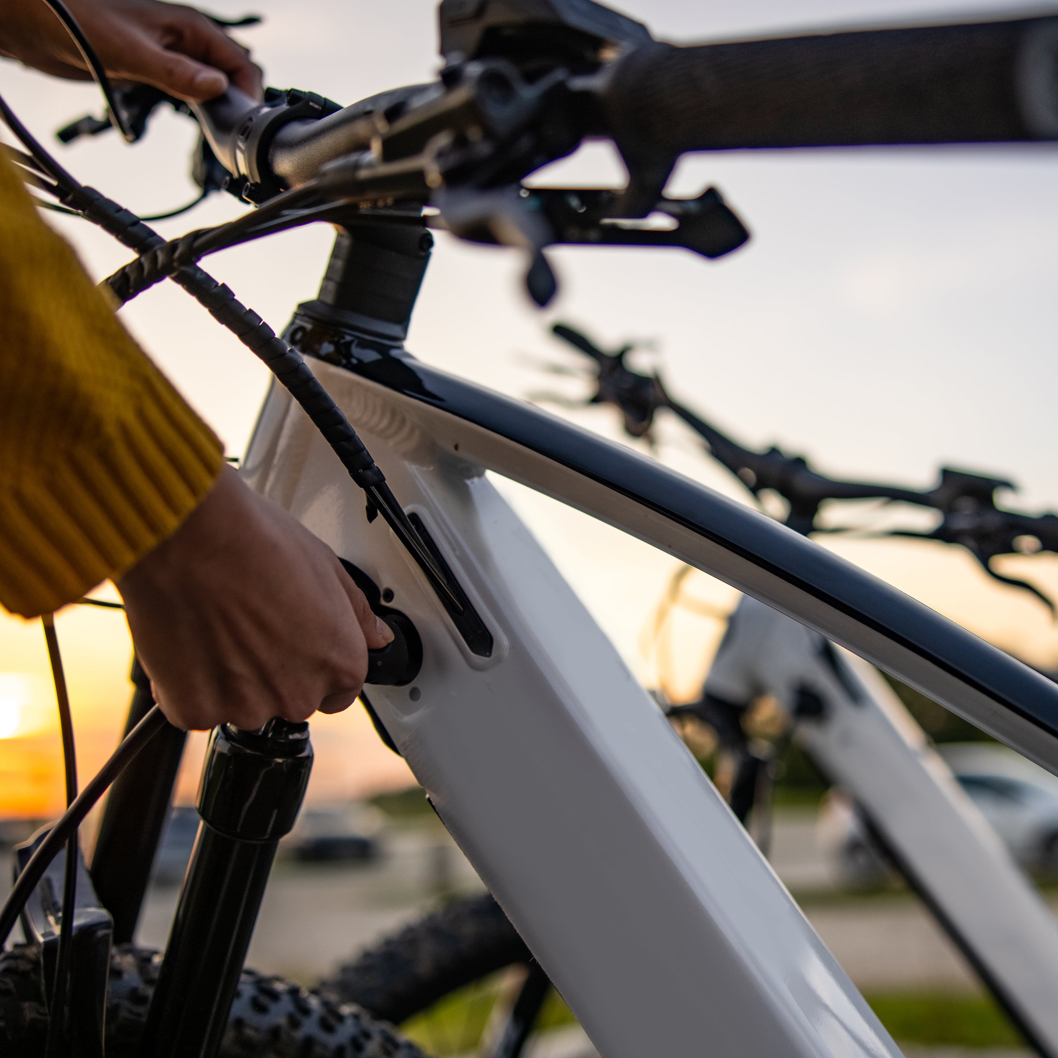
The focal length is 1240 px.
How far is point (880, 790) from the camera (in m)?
0.85
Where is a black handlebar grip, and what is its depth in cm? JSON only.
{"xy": [860, 87], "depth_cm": 30.5}
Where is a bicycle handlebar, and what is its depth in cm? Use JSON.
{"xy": [662, 96], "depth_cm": 32.6}
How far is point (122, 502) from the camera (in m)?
0.34
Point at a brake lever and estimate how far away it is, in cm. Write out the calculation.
Pixel: (615, 230)
Endpoints: (521, 192), (749, 232)
Size in the image = sqrt((749 - 521)^2 + (232 - 192)^2) = 231 px
Physical size: about 7.4 cm
Distance = focal length * physical size / size in the image = 1240 * 7.4 / 231 = 39.7 cm
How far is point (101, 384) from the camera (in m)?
0.34
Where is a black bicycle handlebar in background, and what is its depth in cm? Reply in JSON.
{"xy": [818, 490], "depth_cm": 82.7}
